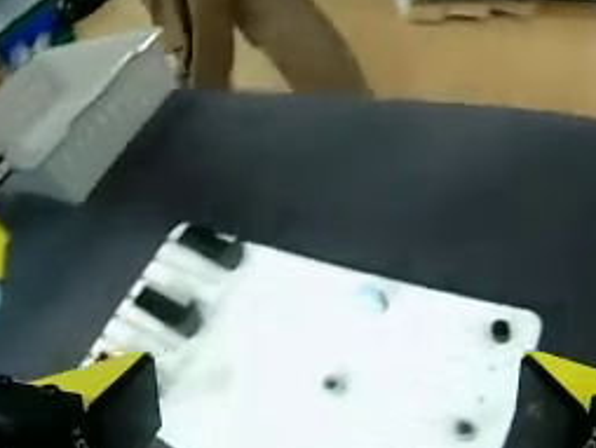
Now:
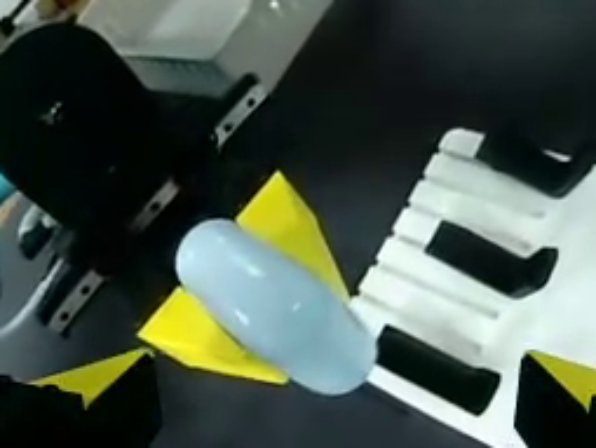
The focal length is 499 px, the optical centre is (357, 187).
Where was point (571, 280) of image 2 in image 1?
[224, 328]
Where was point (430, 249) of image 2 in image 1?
[139, 304]
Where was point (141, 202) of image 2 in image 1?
out of view
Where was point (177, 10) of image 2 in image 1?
[40, 125]
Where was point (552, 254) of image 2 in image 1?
[191, 304]
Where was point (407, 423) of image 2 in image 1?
hidden
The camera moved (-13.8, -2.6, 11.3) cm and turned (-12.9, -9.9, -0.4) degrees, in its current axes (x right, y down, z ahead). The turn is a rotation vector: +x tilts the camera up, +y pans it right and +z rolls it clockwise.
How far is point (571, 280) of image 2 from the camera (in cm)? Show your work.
In image 1: (224, 328)
Lens distortion: too large to triangulate
Estimated depth ≈ 23.2 cm
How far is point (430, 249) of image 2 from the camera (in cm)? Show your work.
In image 1: (139, 304)
Lens distortion: too large to triangulate
Estimated depth ≈ 25.0 cm
